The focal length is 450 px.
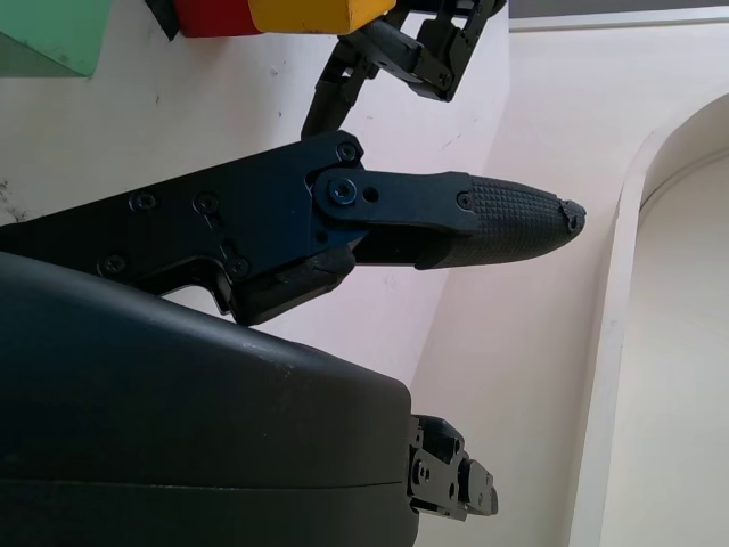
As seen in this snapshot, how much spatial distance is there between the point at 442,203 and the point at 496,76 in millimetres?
845

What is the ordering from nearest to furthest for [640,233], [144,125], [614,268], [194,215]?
[194,215]
[144,125]
[614,268]
[640,233]

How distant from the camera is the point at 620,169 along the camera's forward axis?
0.819m

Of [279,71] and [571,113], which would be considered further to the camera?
[571,113]

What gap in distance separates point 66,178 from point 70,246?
13.8 centimetres

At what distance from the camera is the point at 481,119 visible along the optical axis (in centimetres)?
79.3

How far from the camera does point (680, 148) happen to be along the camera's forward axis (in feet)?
2.348

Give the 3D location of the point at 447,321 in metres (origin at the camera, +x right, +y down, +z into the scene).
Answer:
(0.122, 0.079, 0.749)

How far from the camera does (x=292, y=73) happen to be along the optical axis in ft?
0.981

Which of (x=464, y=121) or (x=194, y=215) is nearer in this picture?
(x=194, y=215)

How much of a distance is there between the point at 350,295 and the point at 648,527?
1.754 feet

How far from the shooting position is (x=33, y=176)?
6.71 inches

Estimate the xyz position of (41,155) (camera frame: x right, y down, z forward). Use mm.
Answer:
(-129, -46, 171)

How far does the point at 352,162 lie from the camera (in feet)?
0.308

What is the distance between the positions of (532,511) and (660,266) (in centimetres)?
45.0

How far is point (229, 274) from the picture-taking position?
0.261ft

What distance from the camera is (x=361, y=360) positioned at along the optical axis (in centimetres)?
49.8

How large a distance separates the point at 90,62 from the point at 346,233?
4.27 inches

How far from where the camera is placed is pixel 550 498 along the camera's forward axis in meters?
0.610

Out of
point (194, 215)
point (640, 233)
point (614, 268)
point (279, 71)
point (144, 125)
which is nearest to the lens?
point (194, 215)

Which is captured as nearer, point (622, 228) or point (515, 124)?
point (622, 228)

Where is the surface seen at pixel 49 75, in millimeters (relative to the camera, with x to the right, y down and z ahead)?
(-102, -63, 140)
